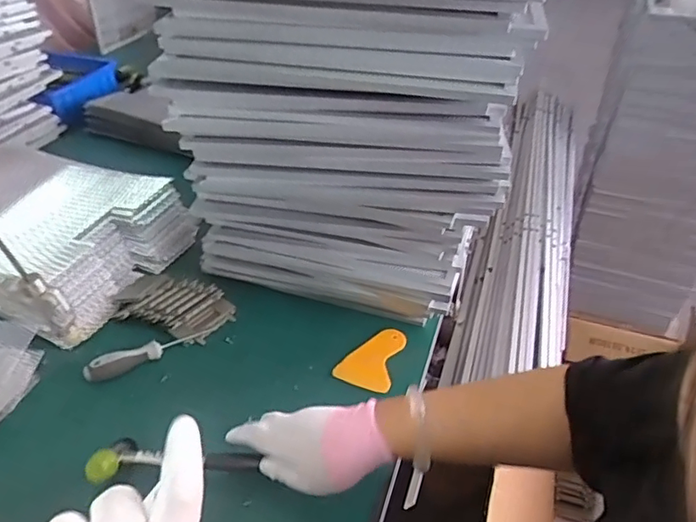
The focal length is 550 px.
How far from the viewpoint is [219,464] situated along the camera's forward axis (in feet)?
1.85

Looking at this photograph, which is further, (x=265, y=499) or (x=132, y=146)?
(x=132, y=146)

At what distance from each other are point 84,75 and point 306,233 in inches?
35.05

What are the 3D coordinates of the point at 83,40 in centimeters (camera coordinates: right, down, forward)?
(-81.6, -68.2, 172.3)

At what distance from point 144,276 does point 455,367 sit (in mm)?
536

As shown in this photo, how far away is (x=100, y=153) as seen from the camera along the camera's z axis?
1153 millimetres

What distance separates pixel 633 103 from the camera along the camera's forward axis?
126.6 centimetres

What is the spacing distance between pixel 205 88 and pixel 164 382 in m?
0.35

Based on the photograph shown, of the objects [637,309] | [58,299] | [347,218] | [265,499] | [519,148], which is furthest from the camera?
[637,309]

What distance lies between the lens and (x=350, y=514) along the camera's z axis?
0.53 meters

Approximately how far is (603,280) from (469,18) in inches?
52.64

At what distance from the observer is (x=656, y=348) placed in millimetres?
1147

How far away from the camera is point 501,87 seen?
1.582 ft

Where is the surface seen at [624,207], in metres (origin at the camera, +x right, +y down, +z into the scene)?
(0.738, -0.143, 1.458)

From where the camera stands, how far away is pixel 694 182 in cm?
136.1

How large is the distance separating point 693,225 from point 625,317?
0.34 m

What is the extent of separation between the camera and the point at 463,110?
0.53 meters

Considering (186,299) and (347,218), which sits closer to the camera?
(347,218)

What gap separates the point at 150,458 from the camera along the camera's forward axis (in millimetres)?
565

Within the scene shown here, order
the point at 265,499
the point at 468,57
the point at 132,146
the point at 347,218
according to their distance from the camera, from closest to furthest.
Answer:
the point at 468,57 → the point at 265,499 → the point at 347,218 → the point at 132,146

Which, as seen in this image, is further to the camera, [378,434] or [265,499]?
[265,499]

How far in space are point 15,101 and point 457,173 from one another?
887mm

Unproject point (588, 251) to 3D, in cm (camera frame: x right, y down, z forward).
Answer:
(69.4, -2.7, 157.9)
